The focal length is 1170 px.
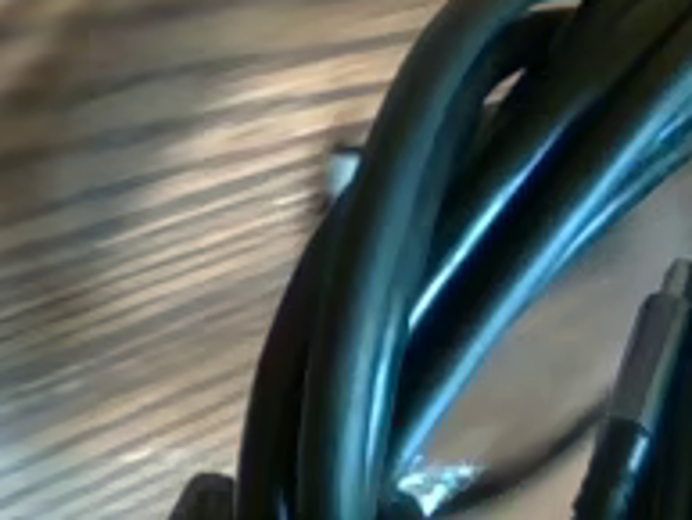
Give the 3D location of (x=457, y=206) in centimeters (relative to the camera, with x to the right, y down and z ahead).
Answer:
(0.9, -0.5, 9.5)

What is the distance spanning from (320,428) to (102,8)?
39 millimetres

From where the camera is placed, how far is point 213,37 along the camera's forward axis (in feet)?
0.35

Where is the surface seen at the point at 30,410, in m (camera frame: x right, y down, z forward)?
(-0.031, 0.015, 0.116)

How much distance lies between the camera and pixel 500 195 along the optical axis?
0.313 ft

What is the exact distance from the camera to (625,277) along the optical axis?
0.629 feet

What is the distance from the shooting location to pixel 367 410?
0.09 m

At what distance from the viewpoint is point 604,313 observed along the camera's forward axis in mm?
193

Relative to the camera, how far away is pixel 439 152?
0.09 m

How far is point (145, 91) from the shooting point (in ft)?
0.34

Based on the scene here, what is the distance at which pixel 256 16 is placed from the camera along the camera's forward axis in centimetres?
10.8

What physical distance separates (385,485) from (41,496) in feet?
0.16

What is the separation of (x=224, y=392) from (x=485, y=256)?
50mm

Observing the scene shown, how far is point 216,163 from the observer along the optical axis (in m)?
0.12

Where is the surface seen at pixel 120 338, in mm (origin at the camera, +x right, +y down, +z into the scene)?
(-23, 8, 120)
